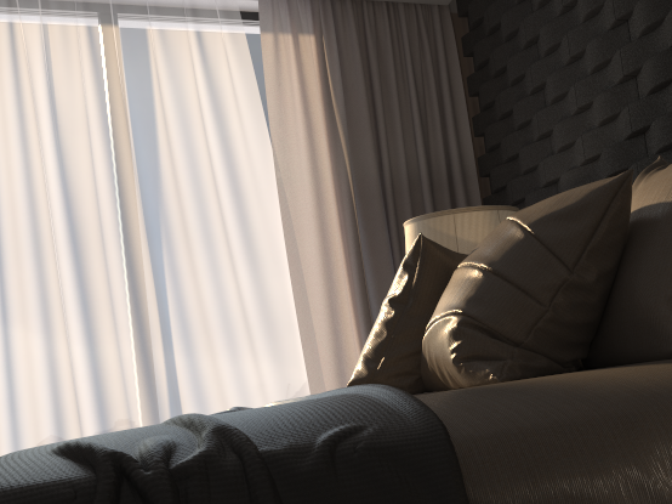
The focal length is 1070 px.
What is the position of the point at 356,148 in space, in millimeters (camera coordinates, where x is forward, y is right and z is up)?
(5050, 97, 480)

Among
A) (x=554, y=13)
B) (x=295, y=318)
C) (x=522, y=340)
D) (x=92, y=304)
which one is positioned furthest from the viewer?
(x=295, y=318)

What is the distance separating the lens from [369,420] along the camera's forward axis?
4.84 ft

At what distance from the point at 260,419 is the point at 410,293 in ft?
3.42

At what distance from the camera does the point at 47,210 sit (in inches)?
179

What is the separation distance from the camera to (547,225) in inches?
85.3

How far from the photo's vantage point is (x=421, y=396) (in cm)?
180

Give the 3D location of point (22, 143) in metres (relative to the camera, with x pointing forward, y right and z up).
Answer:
(4.58, -1.23, 0.43)

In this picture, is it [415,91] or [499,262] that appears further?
[415,91]

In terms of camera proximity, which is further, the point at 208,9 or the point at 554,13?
the point at 208,9

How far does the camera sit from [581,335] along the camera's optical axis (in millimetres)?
2179

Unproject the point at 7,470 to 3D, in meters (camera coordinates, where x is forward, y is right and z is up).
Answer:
(1.45, -0.41, -0.28)

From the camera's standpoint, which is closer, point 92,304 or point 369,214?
point 92,304

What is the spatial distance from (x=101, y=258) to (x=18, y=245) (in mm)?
304

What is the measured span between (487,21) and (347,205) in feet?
3.45

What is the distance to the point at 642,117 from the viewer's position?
3471 millimetres

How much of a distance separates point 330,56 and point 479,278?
3039 mm

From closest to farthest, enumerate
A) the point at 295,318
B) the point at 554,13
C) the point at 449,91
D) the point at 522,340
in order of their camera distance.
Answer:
the point at 522,340, the point at 554,13, the point at 295,318, the point at 449,91

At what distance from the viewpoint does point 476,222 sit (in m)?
3.71

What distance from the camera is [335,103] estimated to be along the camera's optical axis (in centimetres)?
501

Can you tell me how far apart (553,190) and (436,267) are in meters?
1.96

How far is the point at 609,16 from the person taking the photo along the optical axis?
3.64 m

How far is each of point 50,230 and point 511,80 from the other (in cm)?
198
